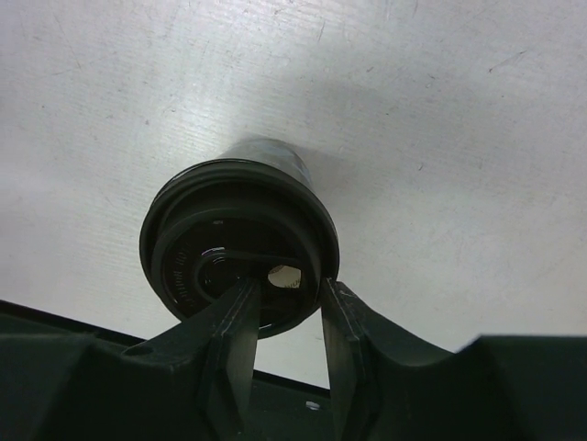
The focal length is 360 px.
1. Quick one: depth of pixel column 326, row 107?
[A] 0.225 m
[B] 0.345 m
A
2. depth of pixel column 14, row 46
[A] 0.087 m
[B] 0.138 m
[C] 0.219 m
C
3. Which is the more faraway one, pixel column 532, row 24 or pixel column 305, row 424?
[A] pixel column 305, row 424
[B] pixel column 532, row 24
A
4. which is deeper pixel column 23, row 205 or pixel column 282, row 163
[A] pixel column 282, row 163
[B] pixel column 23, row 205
B
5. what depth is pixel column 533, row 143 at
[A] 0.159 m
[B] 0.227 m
B
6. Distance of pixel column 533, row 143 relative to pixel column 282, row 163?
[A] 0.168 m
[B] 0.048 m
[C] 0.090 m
A
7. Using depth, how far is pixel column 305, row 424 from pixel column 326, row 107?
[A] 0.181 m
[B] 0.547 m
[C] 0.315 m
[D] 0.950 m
C
